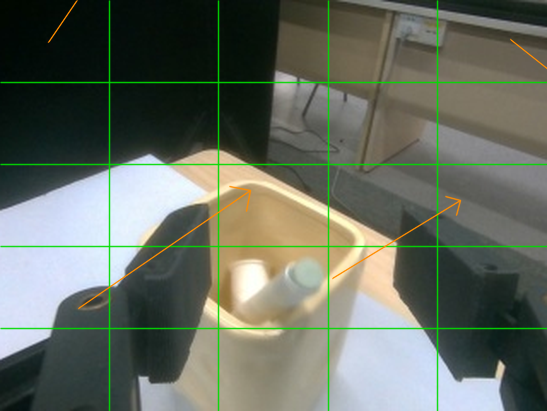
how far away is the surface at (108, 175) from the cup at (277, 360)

34.0 cm

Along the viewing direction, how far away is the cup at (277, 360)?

13.6 cm

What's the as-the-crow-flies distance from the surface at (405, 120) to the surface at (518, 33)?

69.9 cm

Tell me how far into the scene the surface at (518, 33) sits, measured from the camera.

115.3 cm

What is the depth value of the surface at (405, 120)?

183.2 cm

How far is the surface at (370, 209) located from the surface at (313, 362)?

142.3 cm

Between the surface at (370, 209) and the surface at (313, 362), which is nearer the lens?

the surface at (313, 362)

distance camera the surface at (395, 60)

144.7 cm

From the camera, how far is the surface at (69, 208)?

35.9 cm

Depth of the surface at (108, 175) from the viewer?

40.8 cm

